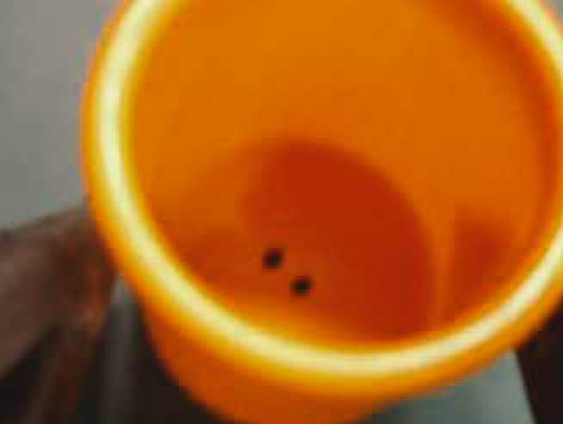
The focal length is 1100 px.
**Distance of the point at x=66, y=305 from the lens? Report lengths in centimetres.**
14.1 cm

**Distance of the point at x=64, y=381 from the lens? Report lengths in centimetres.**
14.3 cm

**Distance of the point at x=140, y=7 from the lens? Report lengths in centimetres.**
10.7 cm

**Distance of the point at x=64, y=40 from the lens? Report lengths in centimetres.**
19.2 cm

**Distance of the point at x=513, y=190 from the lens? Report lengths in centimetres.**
12.1 cm

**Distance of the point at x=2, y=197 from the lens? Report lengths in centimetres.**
18.2 cm

